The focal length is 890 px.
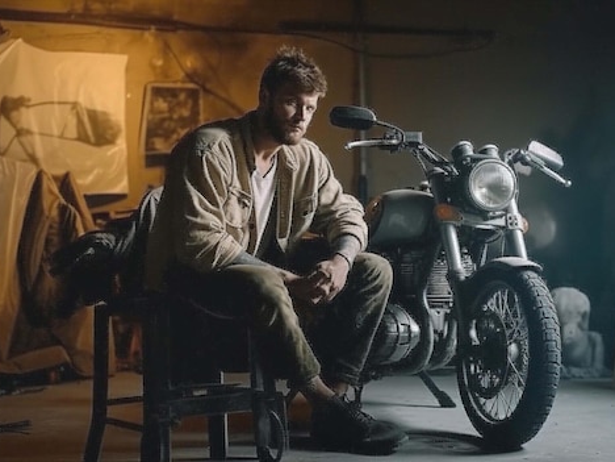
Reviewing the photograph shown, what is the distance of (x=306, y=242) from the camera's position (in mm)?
2938

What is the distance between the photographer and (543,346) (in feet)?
8.96

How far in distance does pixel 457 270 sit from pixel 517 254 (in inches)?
8.9

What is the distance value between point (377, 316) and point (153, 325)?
2.48 feet

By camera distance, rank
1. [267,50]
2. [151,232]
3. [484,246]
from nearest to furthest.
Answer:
[151,232] → [484,246] → [267,50]

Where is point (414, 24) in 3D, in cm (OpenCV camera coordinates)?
(75, -144, 622)

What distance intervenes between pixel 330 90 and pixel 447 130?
858mm

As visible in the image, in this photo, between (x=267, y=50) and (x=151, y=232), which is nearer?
(x=151, y=232)

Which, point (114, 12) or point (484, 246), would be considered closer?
point (484, 246)

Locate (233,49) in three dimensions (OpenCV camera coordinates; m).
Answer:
(-0.51, -1.25, 6.09)

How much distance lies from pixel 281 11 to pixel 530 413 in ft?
13.4

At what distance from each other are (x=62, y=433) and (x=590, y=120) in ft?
14.2

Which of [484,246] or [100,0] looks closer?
[484,246]

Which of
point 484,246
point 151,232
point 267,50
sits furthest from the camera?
point 267,50

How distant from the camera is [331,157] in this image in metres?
6.14

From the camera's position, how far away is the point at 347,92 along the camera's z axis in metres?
6.16

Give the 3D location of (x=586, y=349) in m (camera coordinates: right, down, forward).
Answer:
(1.62, 0.69, 5.18)

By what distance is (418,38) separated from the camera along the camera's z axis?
623 centimetres

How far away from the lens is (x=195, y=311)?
2.60 metres

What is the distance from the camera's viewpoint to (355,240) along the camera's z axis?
2811 mm

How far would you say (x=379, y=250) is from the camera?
3.41 meters

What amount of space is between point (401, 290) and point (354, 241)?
0.62m

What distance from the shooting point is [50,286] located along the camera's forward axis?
5.24 meters
